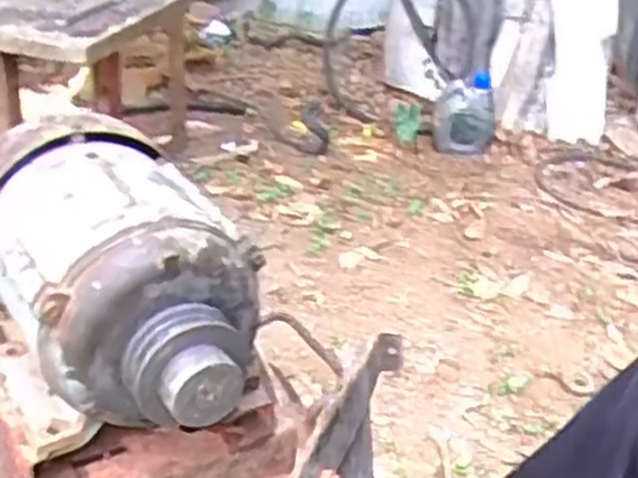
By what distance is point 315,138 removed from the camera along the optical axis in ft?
5.857

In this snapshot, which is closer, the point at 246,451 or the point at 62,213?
the point at 62,213

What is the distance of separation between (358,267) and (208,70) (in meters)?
0.740

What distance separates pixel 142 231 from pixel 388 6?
1.604 meters

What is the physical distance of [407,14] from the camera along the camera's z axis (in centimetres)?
199.2

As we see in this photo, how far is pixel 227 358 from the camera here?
519 millimetres

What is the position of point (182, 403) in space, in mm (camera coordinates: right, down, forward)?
(-81, 97, 512)

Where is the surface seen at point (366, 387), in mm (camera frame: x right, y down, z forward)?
(31, 95, 552)

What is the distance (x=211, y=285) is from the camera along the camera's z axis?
550mm

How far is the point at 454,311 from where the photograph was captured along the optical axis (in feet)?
4.458

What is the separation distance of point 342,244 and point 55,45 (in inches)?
23.87

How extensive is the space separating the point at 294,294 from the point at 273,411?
0.709 m

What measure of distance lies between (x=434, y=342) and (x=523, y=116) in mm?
824

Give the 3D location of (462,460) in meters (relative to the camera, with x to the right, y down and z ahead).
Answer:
(0.180, 0.278, 1.072)

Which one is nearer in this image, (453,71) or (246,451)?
(246,451)

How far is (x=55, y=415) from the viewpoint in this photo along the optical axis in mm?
593

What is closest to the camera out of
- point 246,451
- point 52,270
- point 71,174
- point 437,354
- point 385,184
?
point 52,270

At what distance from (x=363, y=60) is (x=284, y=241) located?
0.811m

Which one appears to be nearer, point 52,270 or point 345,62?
point 52,270

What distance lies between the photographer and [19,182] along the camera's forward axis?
59.7cm

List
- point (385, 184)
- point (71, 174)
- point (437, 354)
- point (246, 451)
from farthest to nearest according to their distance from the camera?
1. point (385, 184)
2. point (437, 354)
3. point (246, 451)
4. point (71, 174)

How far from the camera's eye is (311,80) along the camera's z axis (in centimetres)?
203.6

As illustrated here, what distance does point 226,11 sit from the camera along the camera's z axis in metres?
2.087
